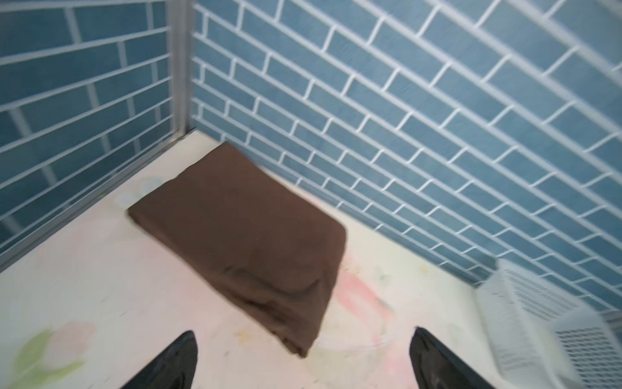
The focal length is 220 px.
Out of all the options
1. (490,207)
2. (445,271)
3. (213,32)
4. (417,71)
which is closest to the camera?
(417,71)

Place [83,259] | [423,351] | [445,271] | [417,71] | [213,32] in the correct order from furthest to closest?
[445,271] → [213,32] → [417,71] → [83,259] → [423,351]

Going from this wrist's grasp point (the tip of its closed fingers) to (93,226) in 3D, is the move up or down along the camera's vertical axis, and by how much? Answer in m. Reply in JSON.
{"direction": "up", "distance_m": 0.030}

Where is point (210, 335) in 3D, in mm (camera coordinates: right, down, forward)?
(-128, 161, 301)

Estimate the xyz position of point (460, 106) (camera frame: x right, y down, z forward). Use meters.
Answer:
(0.271, -0.167, 0.374)

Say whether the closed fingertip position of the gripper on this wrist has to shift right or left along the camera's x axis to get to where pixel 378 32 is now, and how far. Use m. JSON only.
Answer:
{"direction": "right", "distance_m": 0.120}

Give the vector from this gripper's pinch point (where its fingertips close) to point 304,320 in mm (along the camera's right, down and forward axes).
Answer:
(2, 97, 218)

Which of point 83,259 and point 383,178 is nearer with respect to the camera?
point 83,259

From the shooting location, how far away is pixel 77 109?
30.3 cm

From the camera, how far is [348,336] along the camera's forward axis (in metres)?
0.378

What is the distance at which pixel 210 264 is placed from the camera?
1.058 ft

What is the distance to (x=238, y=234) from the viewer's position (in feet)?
1.225

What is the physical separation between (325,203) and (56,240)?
0.463m

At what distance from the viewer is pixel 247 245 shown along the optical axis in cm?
37.0

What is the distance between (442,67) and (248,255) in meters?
0.423

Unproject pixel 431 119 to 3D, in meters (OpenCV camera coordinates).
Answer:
(0.235, -0.156, 0.398)

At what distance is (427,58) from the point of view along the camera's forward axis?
0.348 meters

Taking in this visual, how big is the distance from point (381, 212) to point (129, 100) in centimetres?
56.2

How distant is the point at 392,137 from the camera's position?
0.437m

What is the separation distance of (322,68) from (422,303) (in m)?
0.505

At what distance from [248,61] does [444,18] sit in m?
0.330

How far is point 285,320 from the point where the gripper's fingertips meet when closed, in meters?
0.234

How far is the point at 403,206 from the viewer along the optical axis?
0.527 meters

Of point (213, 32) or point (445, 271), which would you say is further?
point (445, 271)

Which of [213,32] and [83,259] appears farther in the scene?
[213,32]

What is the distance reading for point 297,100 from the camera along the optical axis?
1.459 ft

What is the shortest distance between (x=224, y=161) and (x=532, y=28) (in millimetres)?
500
